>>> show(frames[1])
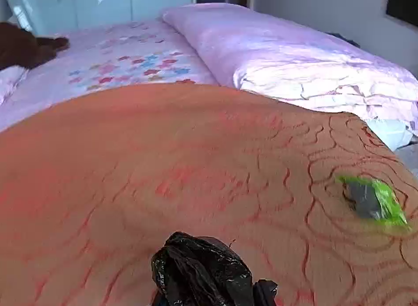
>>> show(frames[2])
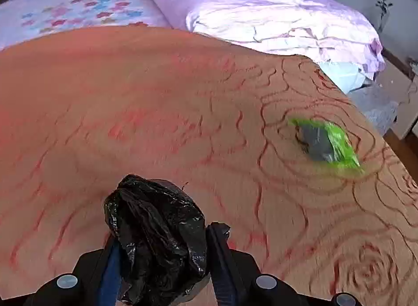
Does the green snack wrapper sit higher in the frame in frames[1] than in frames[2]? No.
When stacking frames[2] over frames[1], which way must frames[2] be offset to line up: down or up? Down.
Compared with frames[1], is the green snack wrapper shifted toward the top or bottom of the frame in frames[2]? Top.
